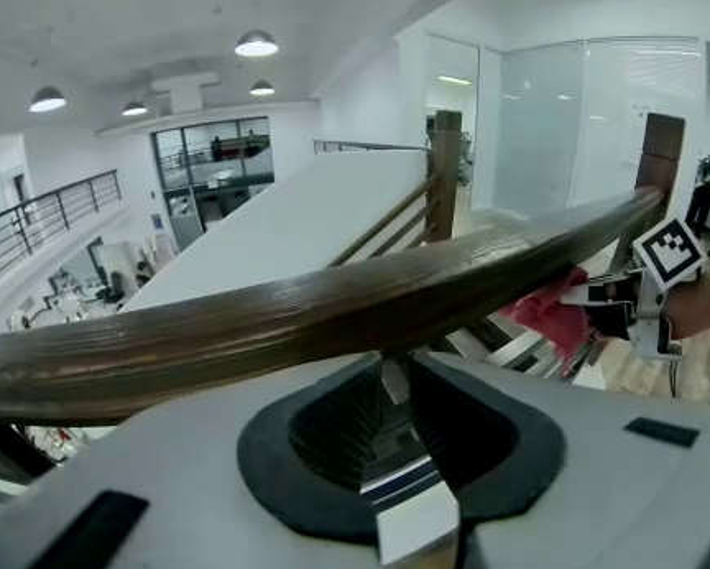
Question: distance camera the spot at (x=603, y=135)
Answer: 154.9 centimetres

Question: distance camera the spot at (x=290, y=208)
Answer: 163.7 centimetres

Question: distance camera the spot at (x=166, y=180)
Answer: 650.3 centimetres

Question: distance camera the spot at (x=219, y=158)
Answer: 664.8 centimetres

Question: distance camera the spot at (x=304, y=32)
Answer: 347.4 centimetres

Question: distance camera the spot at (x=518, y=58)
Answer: 201.8 centimetres

